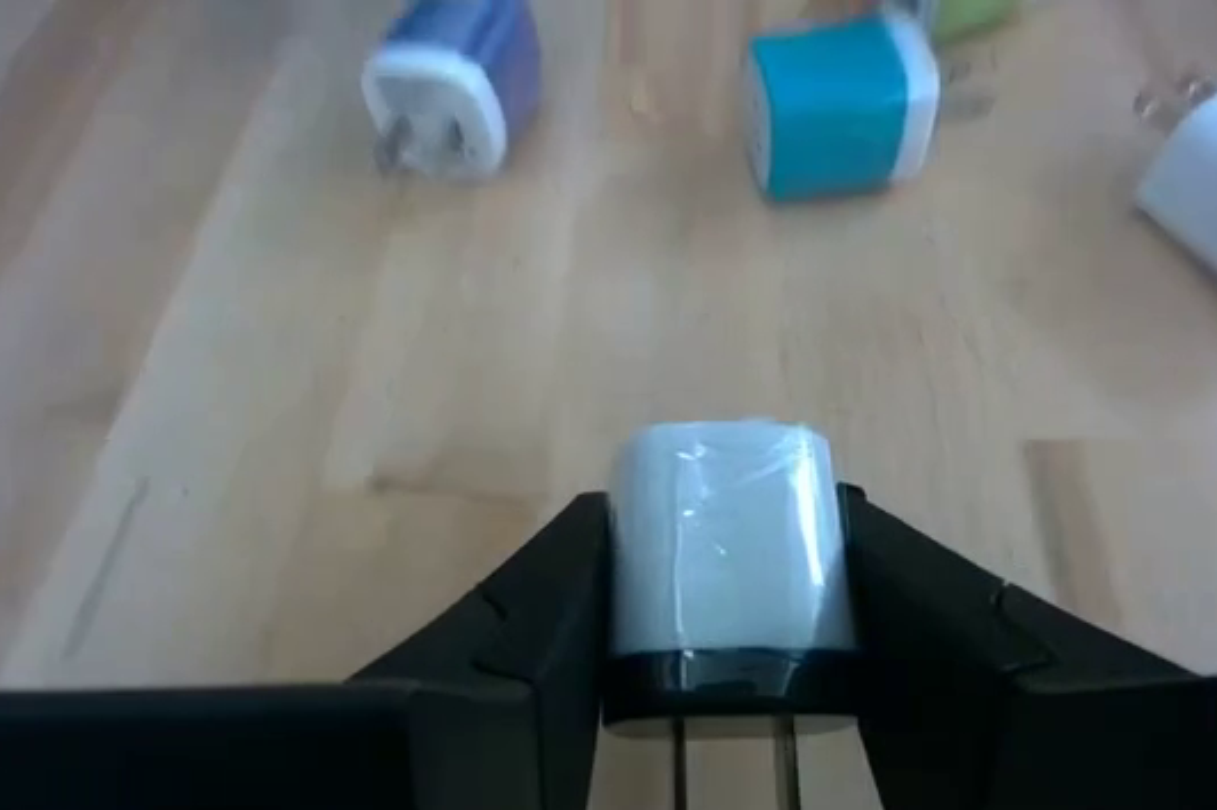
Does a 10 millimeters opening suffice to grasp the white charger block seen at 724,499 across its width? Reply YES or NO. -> NO
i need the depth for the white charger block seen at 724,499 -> About 87 millimeters
